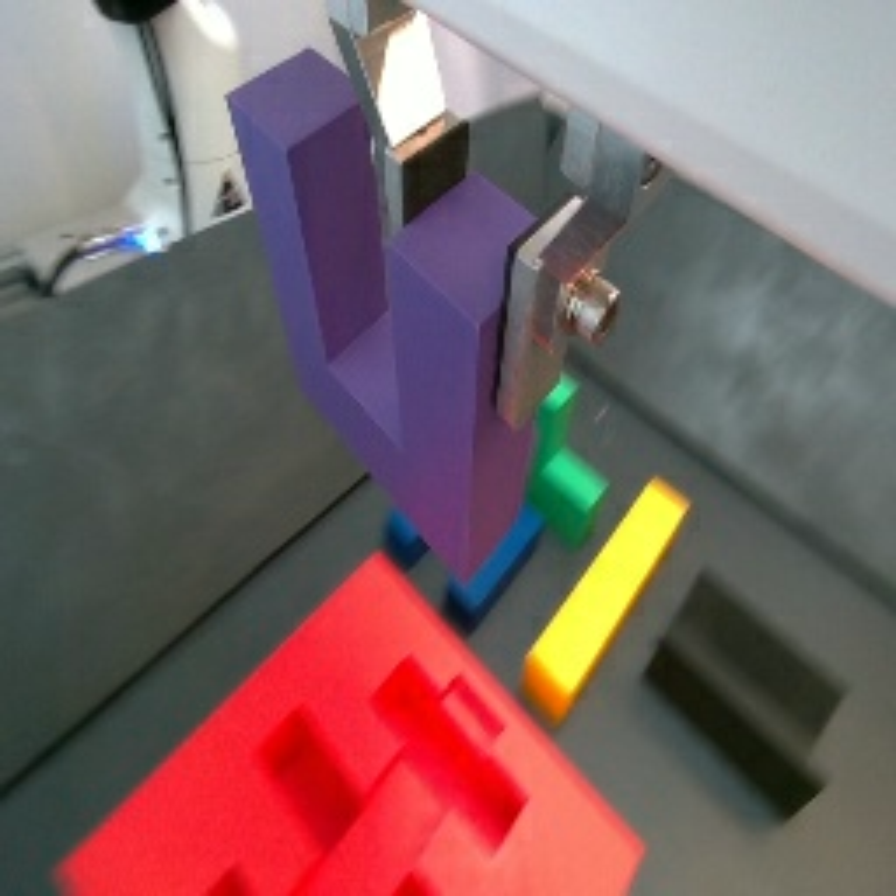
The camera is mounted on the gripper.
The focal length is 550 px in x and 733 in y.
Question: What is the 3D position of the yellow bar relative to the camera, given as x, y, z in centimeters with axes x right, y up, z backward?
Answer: (9.7, -11.2, -40.6)

